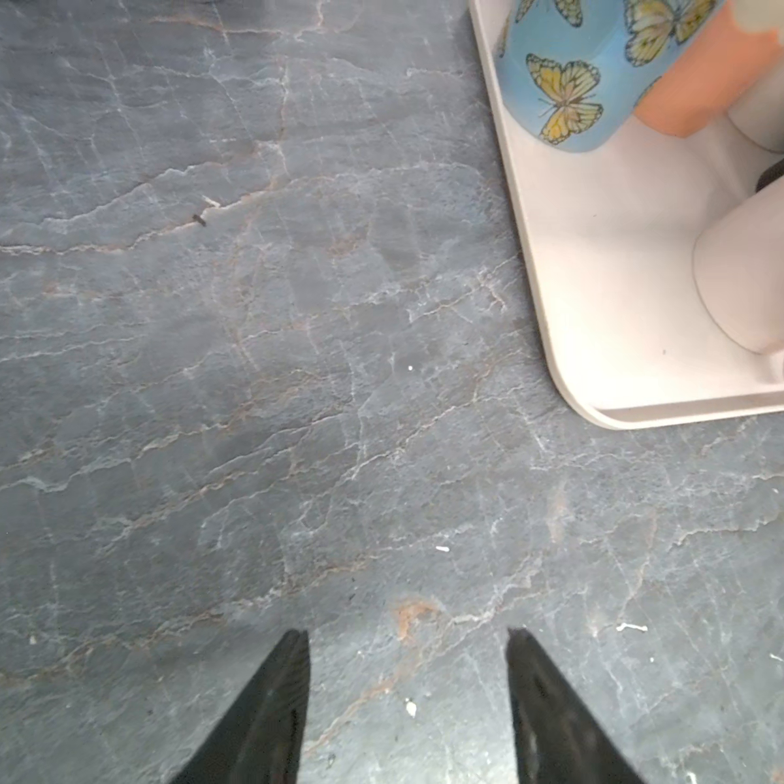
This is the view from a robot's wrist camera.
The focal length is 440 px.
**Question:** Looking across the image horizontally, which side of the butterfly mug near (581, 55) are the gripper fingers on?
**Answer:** Left.

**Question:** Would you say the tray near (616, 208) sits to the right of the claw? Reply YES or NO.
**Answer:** YES.

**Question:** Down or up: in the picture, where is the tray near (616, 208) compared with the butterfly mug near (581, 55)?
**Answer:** Down.

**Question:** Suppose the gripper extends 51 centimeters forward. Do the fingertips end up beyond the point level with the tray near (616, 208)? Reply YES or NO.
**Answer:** YES.

